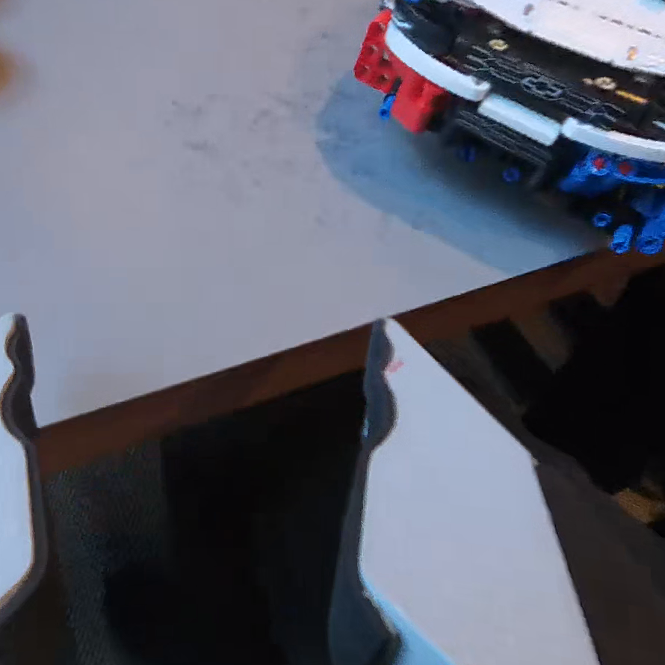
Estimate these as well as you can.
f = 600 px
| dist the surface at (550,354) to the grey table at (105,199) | 93.3 cm |
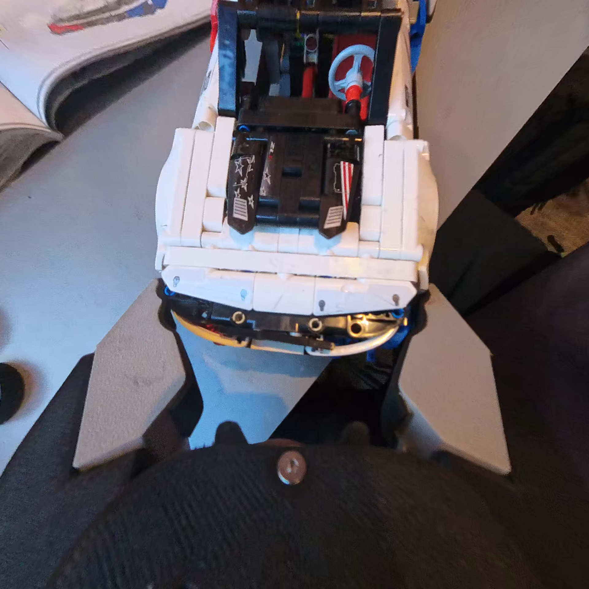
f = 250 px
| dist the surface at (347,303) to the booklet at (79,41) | 30.3 cm |
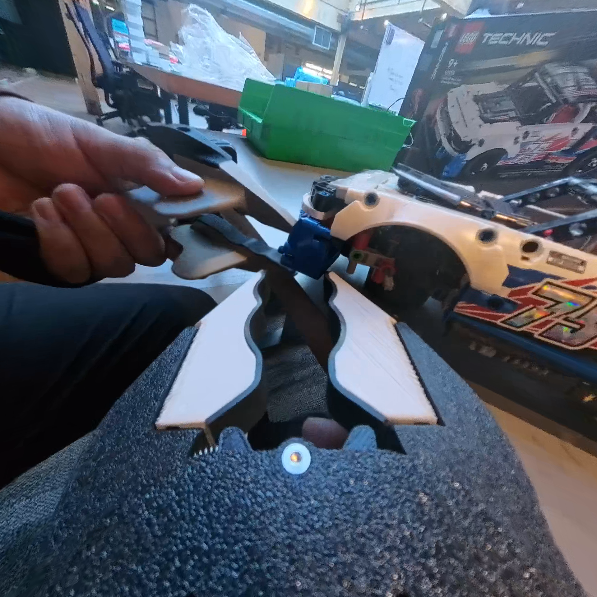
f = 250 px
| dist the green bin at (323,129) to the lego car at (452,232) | 41.9 cm |
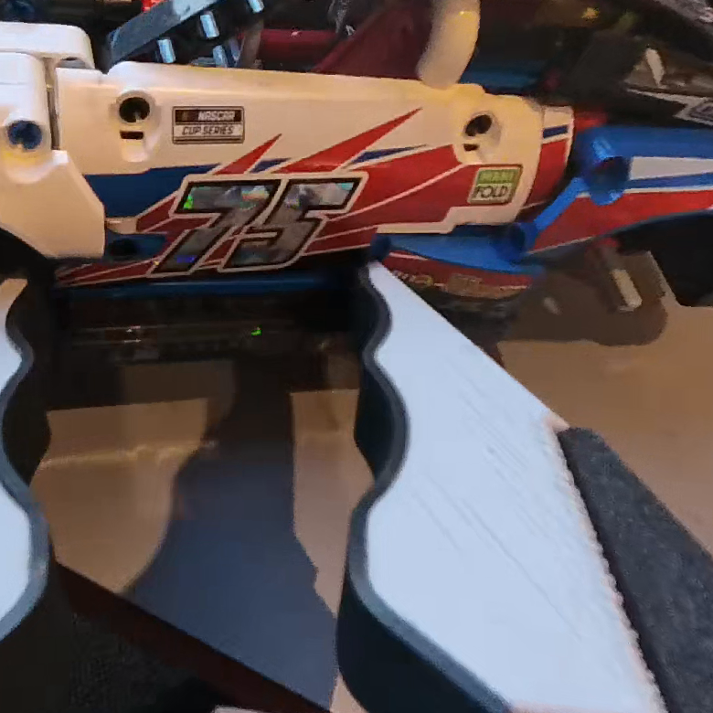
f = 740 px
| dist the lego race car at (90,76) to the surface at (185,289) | 4.6 cm |
